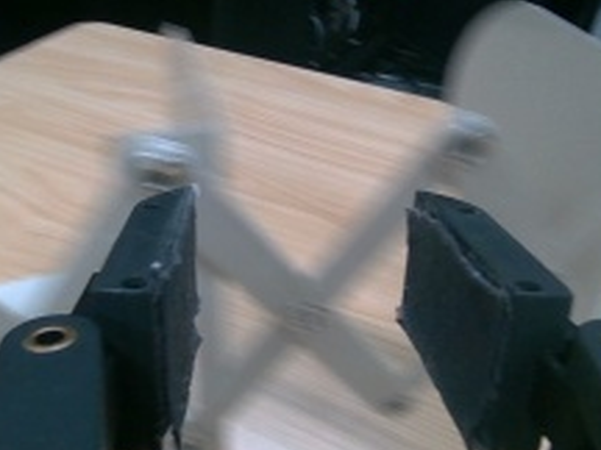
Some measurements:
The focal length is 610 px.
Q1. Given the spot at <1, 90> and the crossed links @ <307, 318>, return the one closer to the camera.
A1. the crossed links @ <307, 318>

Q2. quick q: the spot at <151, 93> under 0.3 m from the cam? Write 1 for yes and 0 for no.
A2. 0

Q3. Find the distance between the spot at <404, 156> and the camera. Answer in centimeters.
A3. 41.5 cm

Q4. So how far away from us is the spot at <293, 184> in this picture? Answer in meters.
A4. 0.382 m

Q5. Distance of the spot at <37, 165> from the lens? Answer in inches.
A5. 15.1 in

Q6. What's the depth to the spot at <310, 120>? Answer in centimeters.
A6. 44.8 cm

